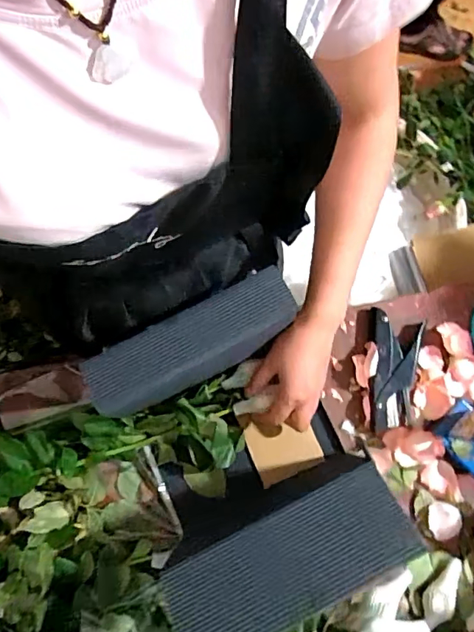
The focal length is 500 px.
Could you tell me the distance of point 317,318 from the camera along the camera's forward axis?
533 mm

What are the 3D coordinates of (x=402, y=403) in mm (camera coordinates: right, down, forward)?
(215, 113, 643)

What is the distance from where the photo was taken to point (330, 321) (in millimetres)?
539

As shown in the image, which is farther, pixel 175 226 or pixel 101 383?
pixel 101 383

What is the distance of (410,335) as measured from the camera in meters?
0.668

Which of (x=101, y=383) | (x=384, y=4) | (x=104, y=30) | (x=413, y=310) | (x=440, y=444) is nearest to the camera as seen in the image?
(x=104, y=30)

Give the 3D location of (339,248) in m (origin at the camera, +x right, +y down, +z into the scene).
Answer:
(0.107, -0.071, 0.508)

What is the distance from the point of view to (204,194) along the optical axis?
0.307 m

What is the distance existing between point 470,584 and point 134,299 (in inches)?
20.64

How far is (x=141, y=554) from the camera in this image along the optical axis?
1.906 feet

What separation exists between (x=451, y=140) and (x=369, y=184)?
1073mm

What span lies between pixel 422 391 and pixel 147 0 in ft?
1.883

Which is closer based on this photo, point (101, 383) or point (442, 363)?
point (101, 383)

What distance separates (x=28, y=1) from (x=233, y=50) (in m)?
0.099

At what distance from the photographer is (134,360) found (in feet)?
1.589

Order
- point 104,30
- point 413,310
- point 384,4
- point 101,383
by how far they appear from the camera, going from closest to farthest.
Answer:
point 104,30
point 384,4
point 101,383
point 413,310

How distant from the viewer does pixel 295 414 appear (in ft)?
1.915

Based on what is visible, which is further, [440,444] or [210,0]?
[440,444]

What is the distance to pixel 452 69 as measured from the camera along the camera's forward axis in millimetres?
1699

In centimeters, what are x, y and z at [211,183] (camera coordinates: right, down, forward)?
(-1.5, -8.2, 30.2)

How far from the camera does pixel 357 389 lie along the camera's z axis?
0.657 meters

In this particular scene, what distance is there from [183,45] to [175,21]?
1.3cm

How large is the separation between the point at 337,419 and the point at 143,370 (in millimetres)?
292
